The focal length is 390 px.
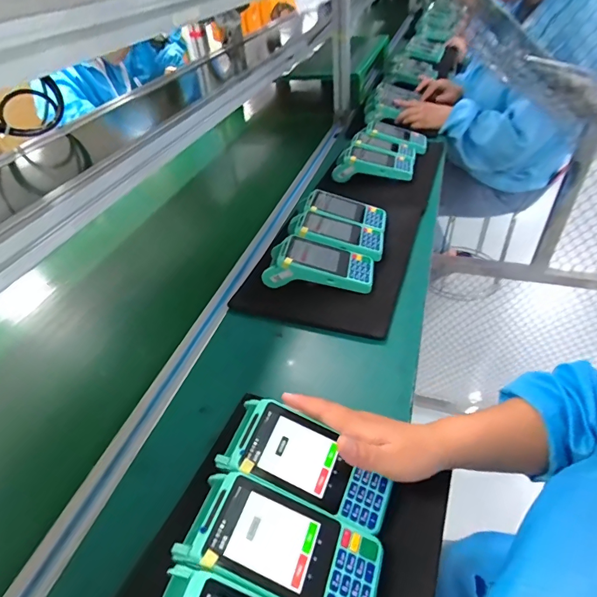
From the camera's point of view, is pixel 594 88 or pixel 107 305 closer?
pixel 594 88

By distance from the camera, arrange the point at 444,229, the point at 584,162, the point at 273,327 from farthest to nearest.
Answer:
1. the point at 444,229
2. the point at 584,162
3. the point at 273,327

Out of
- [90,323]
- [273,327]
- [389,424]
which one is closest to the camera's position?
[389,424]

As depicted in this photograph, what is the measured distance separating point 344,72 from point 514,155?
1.871ft

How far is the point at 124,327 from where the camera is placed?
2.01 m

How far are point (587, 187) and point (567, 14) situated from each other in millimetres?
278

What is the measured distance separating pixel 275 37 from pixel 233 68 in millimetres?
703

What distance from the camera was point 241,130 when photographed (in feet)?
4.99

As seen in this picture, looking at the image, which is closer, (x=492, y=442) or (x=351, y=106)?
(x=492, y=442)

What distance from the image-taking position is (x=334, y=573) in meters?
0.31

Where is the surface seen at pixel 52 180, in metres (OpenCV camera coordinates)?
(-0.488, -0.234, 0.768)

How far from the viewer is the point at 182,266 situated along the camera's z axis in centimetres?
199.3

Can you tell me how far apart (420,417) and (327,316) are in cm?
80.7

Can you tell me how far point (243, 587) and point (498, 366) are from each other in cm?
96.8

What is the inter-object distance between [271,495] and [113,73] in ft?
5.36

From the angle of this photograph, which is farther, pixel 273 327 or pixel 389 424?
pixel 273 327

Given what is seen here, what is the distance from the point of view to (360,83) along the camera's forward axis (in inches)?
47.71

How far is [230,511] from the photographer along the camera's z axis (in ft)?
1.08

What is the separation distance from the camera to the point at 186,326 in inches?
83.02

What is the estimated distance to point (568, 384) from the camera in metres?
0.40

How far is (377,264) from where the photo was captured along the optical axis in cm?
65.1

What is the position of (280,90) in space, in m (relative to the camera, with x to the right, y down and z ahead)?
(-0.076, -0.876, 1.629)

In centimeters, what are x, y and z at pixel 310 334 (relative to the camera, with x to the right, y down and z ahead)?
(1.7, 5.2, 56.0)
